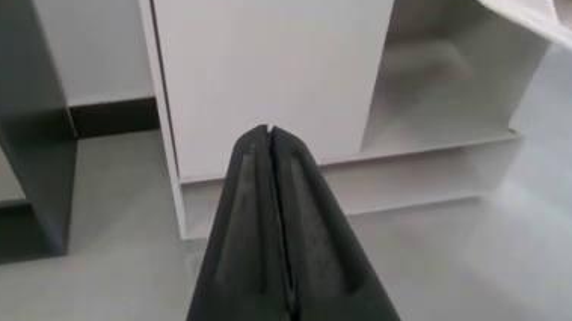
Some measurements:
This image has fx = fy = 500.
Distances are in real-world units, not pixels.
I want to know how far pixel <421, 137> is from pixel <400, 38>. Around 0.214 meters
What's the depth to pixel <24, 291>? Around 0.640 meters
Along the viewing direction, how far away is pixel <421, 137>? Around 0.702 meters
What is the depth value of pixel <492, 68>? Around 0.742 meters
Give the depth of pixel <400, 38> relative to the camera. Around 0.832 meters
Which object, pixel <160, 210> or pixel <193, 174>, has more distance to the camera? Pixel <160, 210>
